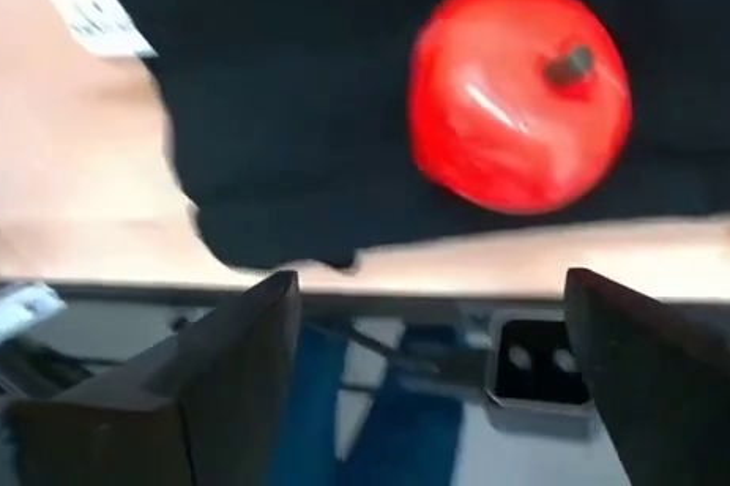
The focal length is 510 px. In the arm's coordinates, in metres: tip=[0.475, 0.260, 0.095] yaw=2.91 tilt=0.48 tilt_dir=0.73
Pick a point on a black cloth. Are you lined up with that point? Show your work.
Black cloth: pixel (279, 5)
Where the gripper would land: (469, 186)
Offset right in the picture ≈ -0.070 m
Offset up in the picture ≈ 0.025 m
Picture right, in the arm's axes = (cos(yaw), sin(yaw)) = (cos(2.91), sin(2.91)) = (-0.973, 0.230)
Picture up, in the arm's axes = (-sin(yaw), cos(yaw)) = (-0.230, -0.973)
Move = offset right × picture right + offset up × picture up = -0.070 × (-0.973, 0.230) + 0.025 × (-0.230, -0.973) = (0.062, -0.040) m
Goal = tip + move = (0.475, 0.260) + (0.062, -0.040) = (0.537, 0.220) m
Length of the move = √(0.062² + (-0.040)²) = 0.074 m
Lined up (within 0.02 m)? 0.074 ≥ 0.02, so no
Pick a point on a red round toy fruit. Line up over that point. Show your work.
Red round toy fruit: pixel (517, 100)
Where the gripper would land: (469, 186)
Offset right in the picture ≈ 0.009 m
Offset up in the picture ≈ 0.025 m
Picture right, in the arm's axes = (cos(yaw), sin(yaw)) = (cos(2.91), sin(2.91)) = (-0.973, 0.230)
Picture up, in the arm's axes = (-sin(yaw), cos(yaw)) = (-0.230, -0.973)
Move = offset right × picture right + offset up × picture up = 0.009 × (-0.973, 0.230) + 0.025 × (-0.230, -0.973) = (-0.015, -0.022) m
Goal = tip + move = (0.475, 0.260) + (-0.015, -0.022) = (0.460, 0.238) m
Length of the move = √((-0.015)² + (-0.022)²) = 0.027 m
Lined up before moving (within 0.02 m)? 0.027 ≥ 0.02, so no
